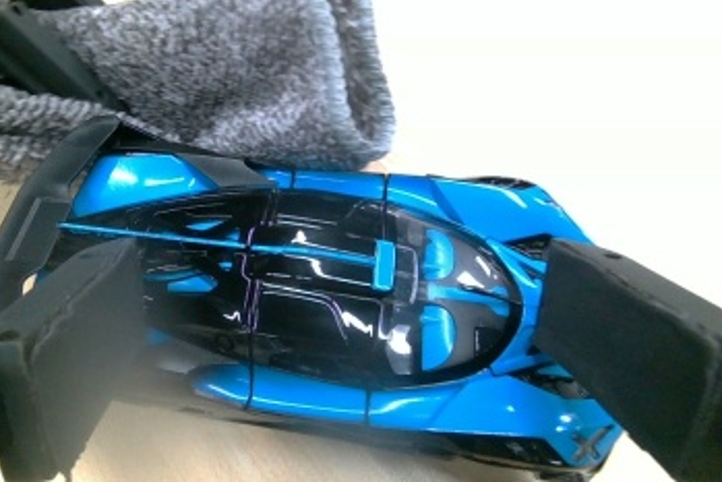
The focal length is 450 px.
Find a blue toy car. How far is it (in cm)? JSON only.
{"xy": [344, 284], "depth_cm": 9.4}
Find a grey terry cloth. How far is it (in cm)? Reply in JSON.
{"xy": [241, 67], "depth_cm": 11.6}
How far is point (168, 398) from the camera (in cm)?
9.6
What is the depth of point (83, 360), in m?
0.066
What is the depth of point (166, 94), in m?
0.123
